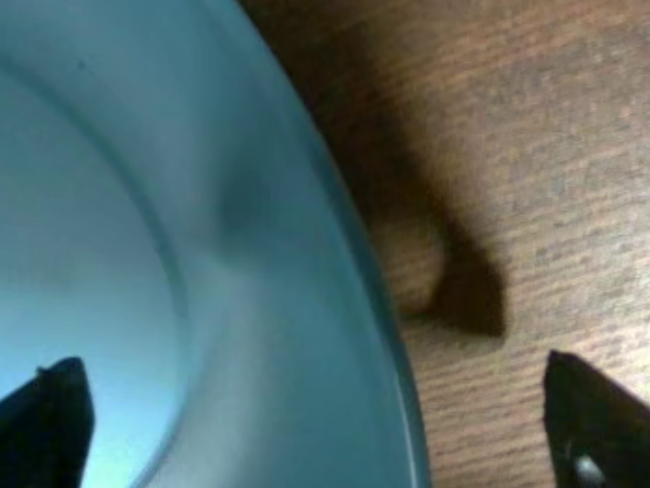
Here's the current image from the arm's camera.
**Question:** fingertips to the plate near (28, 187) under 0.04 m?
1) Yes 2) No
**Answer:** 2)

